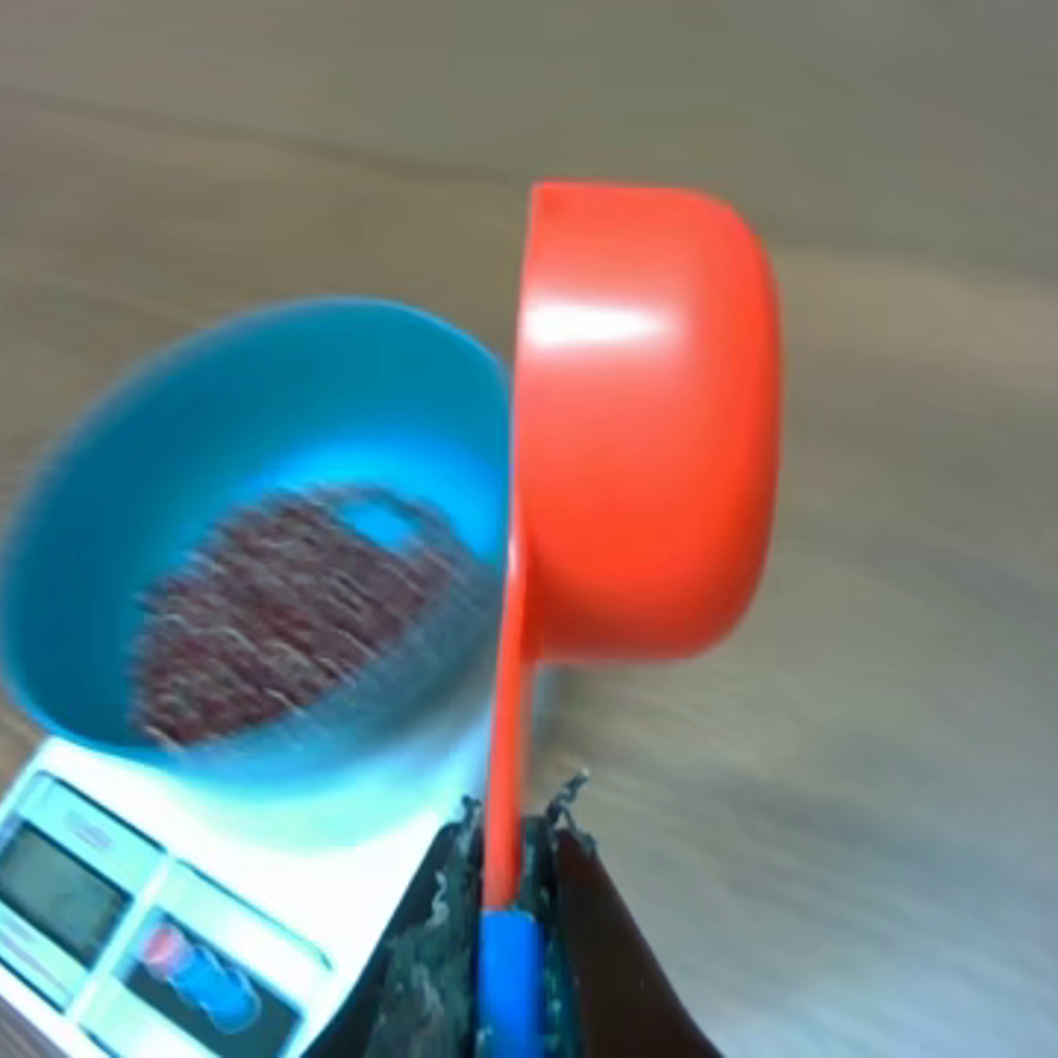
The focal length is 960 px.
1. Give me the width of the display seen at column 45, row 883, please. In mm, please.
Maybe 23 mm.
